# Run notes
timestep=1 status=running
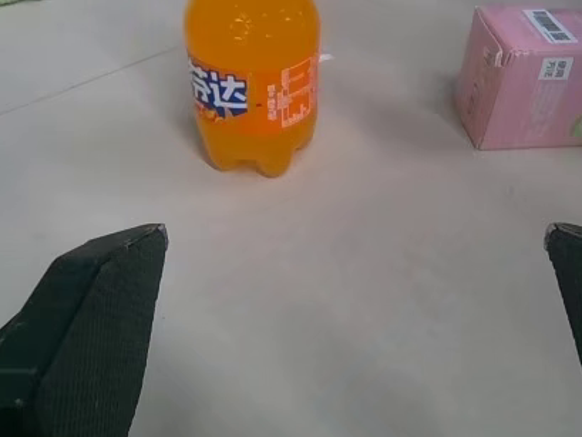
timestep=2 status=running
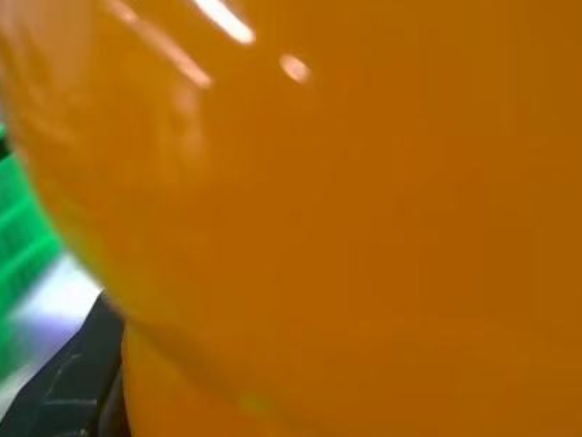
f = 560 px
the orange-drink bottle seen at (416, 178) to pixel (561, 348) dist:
21 mm
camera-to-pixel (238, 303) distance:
61 mm
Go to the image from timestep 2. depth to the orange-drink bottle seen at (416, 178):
56 mm
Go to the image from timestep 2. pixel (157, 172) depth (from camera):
68 mm
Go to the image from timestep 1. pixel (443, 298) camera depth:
215 mm
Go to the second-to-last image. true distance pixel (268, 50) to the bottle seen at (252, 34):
9 mm
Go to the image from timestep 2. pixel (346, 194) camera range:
57 mm
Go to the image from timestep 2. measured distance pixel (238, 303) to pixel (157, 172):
19 mm
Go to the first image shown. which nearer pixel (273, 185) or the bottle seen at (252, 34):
The bottle seen at (252, 34)
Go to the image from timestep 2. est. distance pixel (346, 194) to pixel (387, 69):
14 mm
